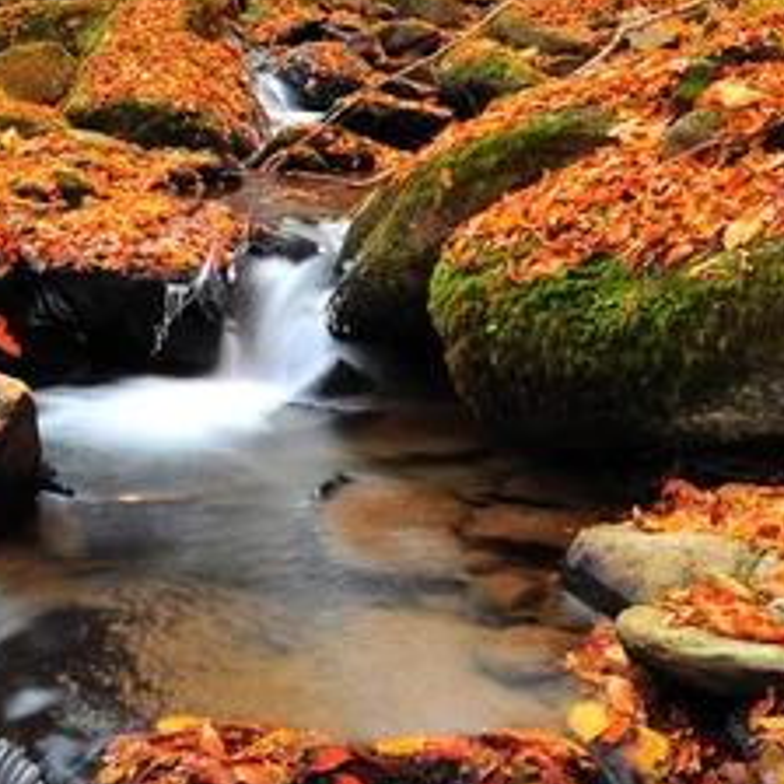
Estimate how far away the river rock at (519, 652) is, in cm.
473.4
